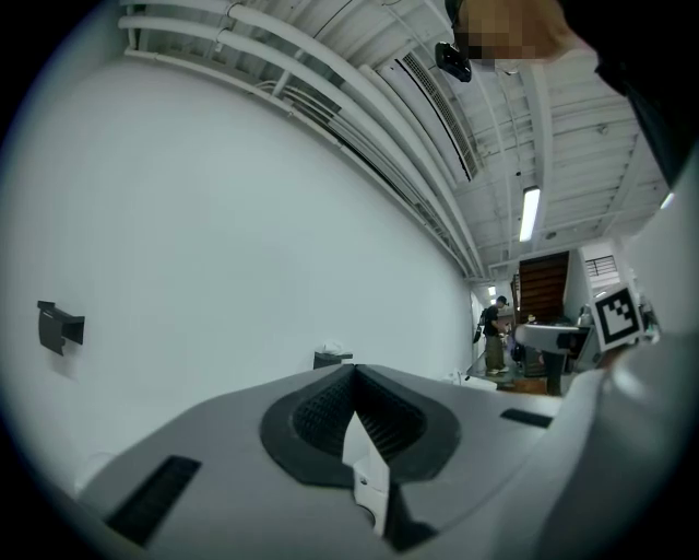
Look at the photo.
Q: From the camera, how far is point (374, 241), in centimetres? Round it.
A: 125
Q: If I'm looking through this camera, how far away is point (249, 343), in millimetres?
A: 560
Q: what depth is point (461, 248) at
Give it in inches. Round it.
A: 92
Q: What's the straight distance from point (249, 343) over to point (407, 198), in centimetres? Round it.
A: 194
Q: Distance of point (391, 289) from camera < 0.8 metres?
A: No.
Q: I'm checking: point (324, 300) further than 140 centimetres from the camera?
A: No.
